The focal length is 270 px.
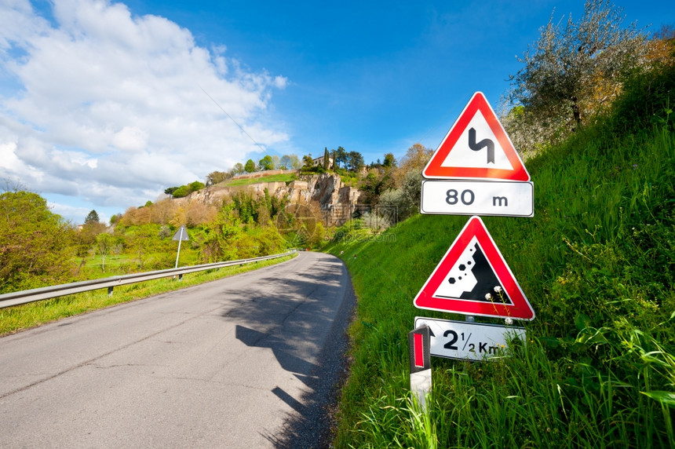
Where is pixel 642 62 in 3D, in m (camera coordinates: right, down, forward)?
(10.24, -5.44, 8.94)

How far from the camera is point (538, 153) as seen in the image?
26.4ft

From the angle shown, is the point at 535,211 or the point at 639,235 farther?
the point at 535,211

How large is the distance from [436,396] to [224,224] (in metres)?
23.7

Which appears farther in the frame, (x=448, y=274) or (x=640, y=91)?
(x=640, y=91)

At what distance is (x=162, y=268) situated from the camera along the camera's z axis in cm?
1942

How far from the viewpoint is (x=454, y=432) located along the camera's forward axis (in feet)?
6.07

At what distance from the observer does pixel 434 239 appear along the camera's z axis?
8797 mm

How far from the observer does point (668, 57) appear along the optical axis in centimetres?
422

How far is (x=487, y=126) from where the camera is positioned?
221 centimetres

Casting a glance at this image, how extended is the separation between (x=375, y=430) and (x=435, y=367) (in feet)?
2.61

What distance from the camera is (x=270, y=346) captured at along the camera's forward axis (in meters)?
4.90

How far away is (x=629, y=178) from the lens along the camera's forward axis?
10.0 feet

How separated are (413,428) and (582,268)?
1815mm

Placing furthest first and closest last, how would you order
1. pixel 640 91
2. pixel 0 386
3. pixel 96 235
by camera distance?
pixel 96 235 → pixel 640 91 → pixel 0 386

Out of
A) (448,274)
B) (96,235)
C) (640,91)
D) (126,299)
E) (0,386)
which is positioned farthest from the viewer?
(96,235)

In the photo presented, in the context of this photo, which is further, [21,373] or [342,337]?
[342,337]

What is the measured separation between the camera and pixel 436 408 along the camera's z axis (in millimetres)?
1976

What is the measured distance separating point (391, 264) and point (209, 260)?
59.3 feet

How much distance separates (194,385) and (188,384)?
0.30 ft

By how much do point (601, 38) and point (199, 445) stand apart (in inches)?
575

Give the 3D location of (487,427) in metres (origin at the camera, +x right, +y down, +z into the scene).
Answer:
(0.98, 1.33, 1.74)

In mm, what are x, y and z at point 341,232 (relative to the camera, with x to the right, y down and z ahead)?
(898, 1715, 55406)
